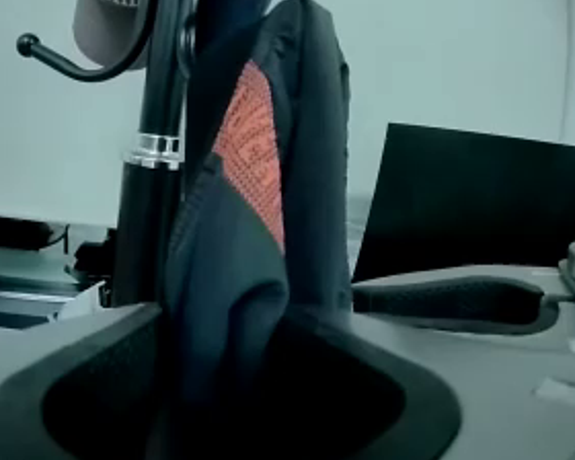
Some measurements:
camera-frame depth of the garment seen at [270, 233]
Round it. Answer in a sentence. The photo places the garment seen at [270, 233] at a depth of 10 centimetres.
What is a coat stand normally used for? A coat stand is normally used for hanging coats, hats and similar items when they are not being worn.
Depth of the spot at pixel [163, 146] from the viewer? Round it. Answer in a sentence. The distance from the camera to the spot at pixel [163, 146] is 20 centimetres.
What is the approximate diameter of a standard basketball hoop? About 46 centimetres (18 inches)
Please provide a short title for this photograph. Jacket Hanging on a Coat Stand
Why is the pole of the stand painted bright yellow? The pole is not bright yellow; it is black with a shiny silver band.
